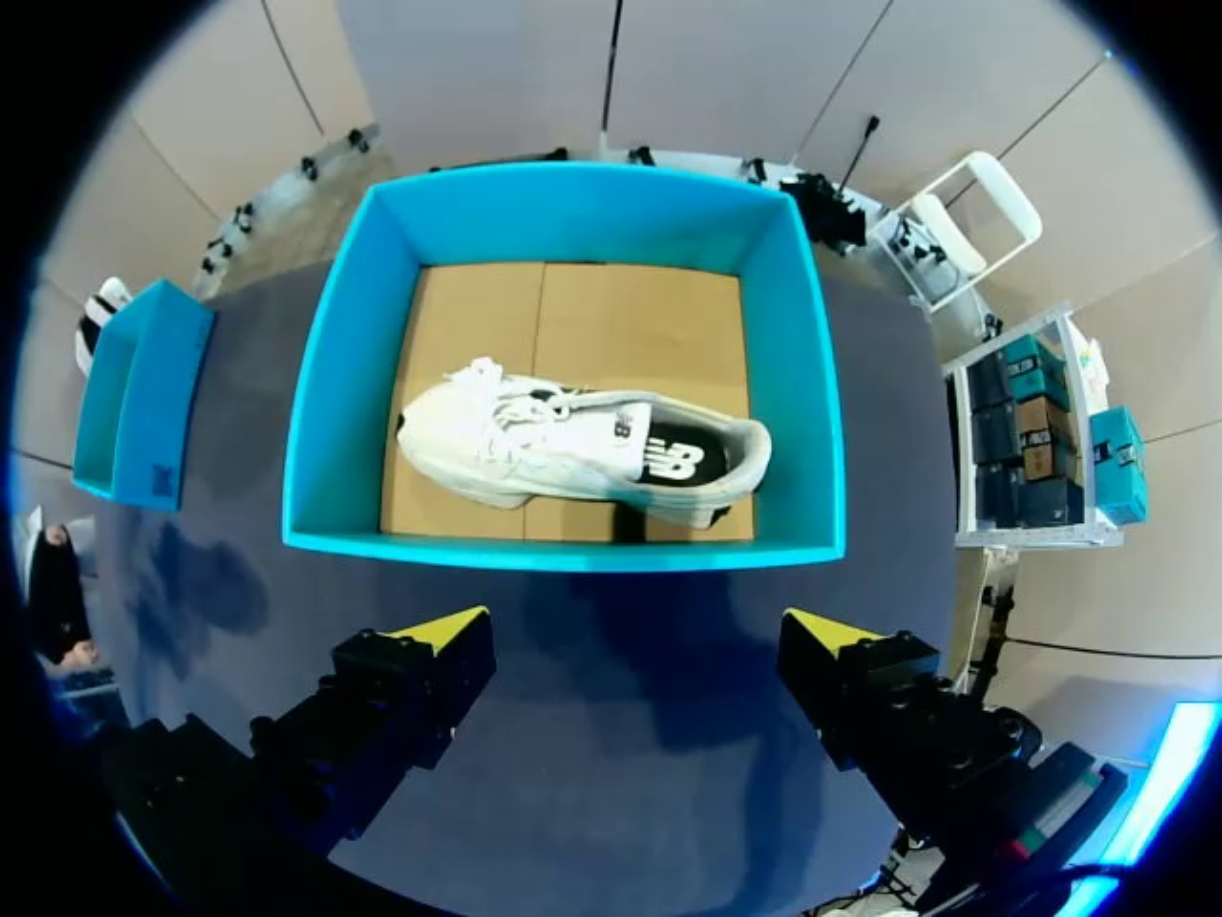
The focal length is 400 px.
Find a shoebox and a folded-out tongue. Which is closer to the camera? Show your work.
Shoebox: at (524, 220), depth ≈ 30.9 cm
Folded-out tongue: at (608, 438), depth ≈ 25.7 cm
Compare the depths: 25.7 < 30.9
Answer: folded-out tongue
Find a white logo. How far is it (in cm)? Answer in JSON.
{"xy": [676, 459], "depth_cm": 32.1}
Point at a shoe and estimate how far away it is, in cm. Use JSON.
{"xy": [499, 438], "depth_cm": 26.4}
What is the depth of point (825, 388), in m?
0.251
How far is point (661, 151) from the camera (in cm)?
129.0
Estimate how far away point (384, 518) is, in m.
0.322
